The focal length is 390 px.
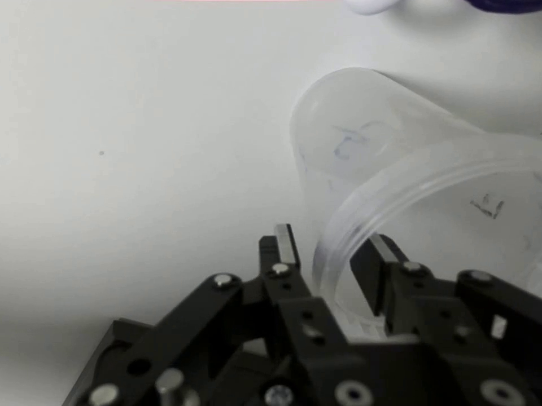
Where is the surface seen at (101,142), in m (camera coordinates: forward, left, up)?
(0.238, 0.107, 0.038)

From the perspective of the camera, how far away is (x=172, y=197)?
0.271 meters

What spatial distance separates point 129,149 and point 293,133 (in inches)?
4.17

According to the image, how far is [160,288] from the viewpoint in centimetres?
32.0

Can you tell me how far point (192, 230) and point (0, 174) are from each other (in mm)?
132

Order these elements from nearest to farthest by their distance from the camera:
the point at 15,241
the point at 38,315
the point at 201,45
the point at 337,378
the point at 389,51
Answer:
the point at 337,378
the point at 201,45
the point at 389,51
the point at 15,241
the point at 38,315

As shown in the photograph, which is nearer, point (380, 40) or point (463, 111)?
point (380, 40)

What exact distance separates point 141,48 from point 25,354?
30.2 cm

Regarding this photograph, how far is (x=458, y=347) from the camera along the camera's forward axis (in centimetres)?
8.6

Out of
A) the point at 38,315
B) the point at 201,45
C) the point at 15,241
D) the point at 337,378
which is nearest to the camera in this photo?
the point at 337,378

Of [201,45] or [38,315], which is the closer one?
[201,45]

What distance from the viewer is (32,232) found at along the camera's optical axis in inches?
10.51

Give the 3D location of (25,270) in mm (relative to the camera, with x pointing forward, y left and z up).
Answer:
(286, 188, -52)

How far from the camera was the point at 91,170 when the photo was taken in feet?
0.813

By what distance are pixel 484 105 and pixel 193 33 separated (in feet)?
0.646

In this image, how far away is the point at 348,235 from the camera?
0.141 metres

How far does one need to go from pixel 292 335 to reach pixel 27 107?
0.703ft

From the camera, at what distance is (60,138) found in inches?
9.15

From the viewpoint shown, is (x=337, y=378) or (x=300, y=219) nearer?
(x=337, y=378)

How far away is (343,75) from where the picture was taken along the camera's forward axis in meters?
0.235

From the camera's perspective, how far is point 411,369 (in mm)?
88

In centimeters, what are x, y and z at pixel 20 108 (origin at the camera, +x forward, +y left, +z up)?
(21.8, 14.7, 5.6)

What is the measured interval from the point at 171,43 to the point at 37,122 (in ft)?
0.311
